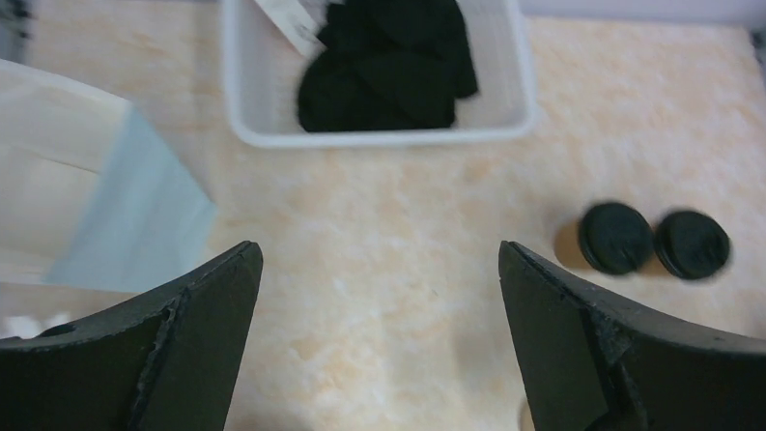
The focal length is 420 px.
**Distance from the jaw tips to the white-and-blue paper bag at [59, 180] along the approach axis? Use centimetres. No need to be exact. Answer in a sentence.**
The gripper's remaining advance to be level with the white-and-blue paper bag at [59, 180] is 8 centimetres.

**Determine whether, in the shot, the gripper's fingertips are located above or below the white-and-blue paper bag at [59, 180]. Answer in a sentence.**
In the shot, the gripper's fingertips are below the white-and-blue paper bag at [59, 180].

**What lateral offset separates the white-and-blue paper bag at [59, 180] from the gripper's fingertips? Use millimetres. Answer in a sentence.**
The left/right gap between the gripper fingers and the white-and-blue paper bag at [59, 180] measures 182 millimetres to the left.

